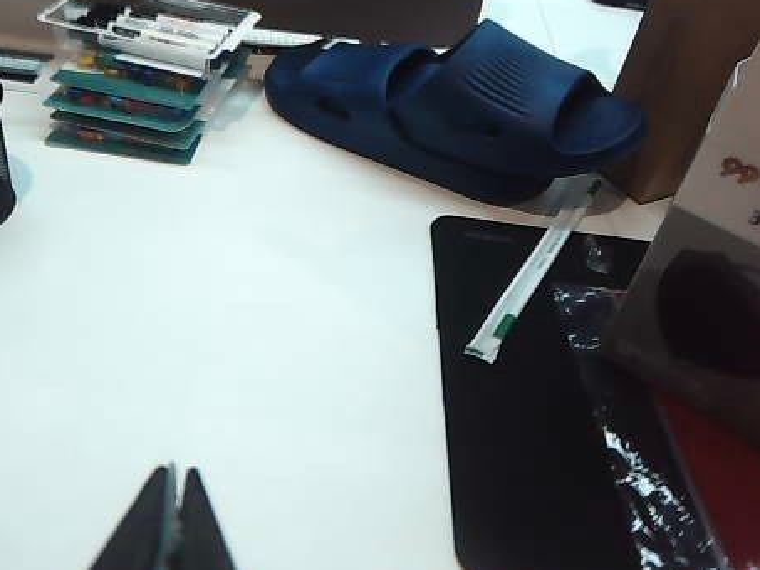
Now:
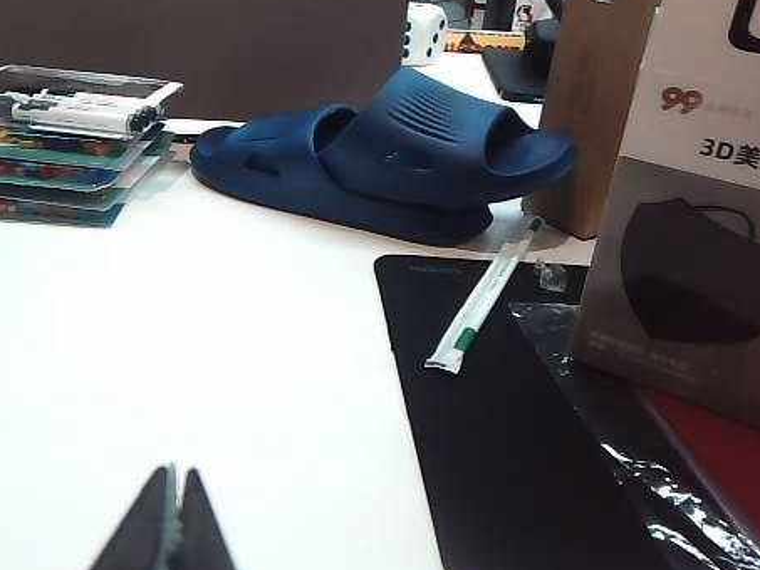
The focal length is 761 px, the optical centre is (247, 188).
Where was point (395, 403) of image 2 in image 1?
[431, 387]
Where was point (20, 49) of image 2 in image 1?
out of view
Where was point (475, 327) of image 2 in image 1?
[516, 313]
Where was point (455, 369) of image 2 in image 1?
[491, 359]
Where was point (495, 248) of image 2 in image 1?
[552, 211]
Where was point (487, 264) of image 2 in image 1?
[540, 233]
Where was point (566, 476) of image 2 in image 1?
[569, 478]
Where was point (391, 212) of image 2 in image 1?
[455, 169]
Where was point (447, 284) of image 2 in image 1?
[498, 254]
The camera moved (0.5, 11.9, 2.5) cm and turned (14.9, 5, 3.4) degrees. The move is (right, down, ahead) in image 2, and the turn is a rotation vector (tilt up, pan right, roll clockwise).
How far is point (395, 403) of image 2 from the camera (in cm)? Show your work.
Same point in image 1: (431, 387)
Lens distortion: small
Corrected for the turn = (431, 387) rotated by (-14.9, -5, -3.4) degrees = (396, 602)
Parallax in y = 602 - 403 = 199 px
Pixels from centre = 602 - 188 = 414 px
Depth = (focal length · move down - pixels from centre · move ahead) / parallax = (761 · 11.9 - 414 · 2.5) / 199 = (9055.9 - 1035) / 199 = 8020.9 / 199 = 40.3 cm
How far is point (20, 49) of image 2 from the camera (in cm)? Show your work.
Same point in image 1: out of view, so can't triangulate
Estimated depth ≈ 78.0 cm
